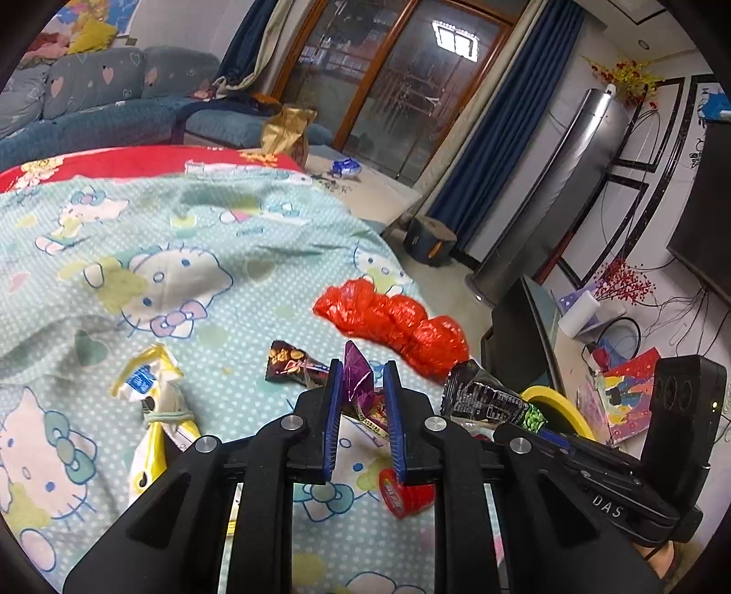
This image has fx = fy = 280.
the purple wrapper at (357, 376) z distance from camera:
12cm
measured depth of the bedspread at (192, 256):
19cm
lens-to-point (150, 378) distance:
11cm
